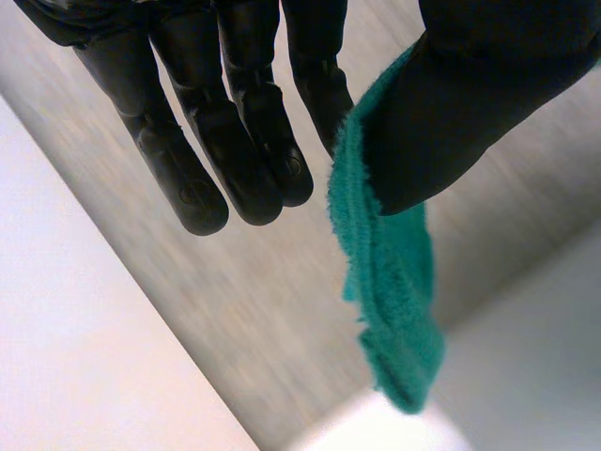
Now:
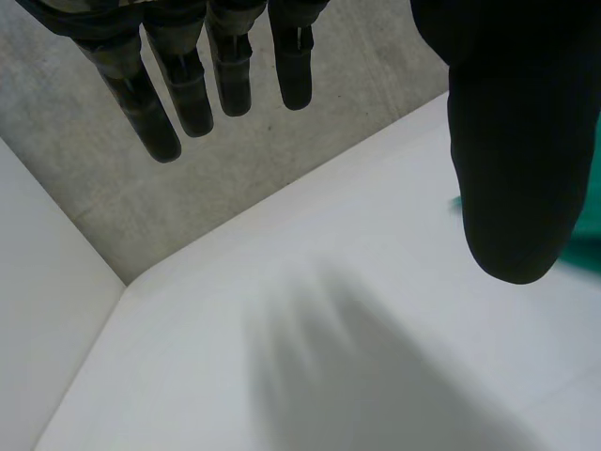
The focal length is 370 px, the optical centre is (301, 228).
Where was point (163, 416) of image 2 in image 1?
out of view
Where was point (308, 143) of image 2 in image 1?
[459, 288]
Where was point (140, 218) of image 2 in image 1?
[284, 387]
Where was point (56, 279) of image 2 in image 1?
out of view
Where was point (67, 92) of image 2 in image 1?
[216, 269]
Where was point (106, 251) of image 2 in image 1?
[252, 425]
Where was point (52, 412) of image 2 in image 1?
out of view
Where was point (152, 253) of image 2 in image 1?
[298, 425]
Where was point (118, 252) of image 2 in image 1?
[264, 425]
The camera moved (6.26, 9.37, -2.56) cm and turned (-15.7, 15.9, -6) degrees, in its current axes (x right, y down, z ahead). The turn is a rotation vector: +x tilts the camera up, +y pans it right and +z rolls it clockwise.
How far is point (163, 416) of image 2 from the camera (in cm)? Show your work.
In image 1: out of view, so can't triangulate
Depth ≈ 26.5 cm
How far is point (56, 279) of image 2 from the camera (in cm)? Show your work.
In image 1: out of view, so can't triangulate
Depth ≈ 48.2 cm
